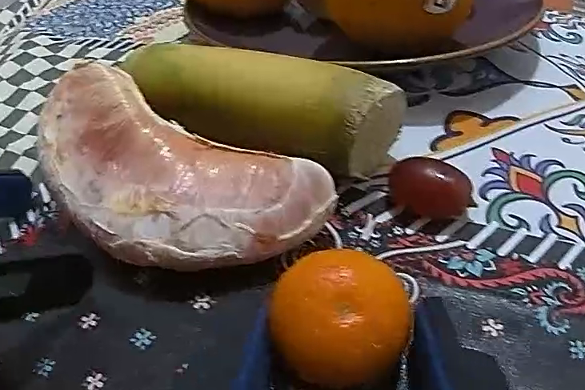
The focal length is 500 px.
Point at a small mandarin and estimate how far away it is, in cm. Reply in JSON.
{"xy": [341, 317], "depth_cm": 10.3}
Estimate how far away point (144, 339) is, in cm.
12.6
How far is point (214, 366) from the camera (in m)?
0.088
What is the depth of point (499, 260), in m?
0.145
